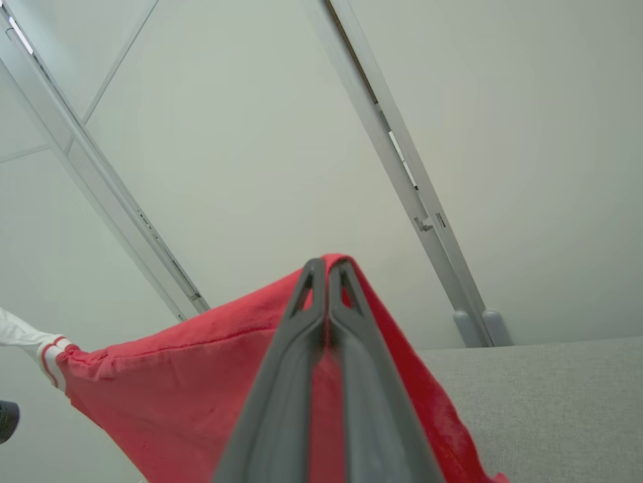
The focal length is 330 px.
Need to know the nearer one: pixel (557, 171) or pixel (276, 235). Pixel (557, 171)
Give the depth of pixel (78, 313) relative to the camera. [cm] 111 centimetres
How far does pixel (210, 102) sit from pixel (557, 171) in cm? 79 centimetres
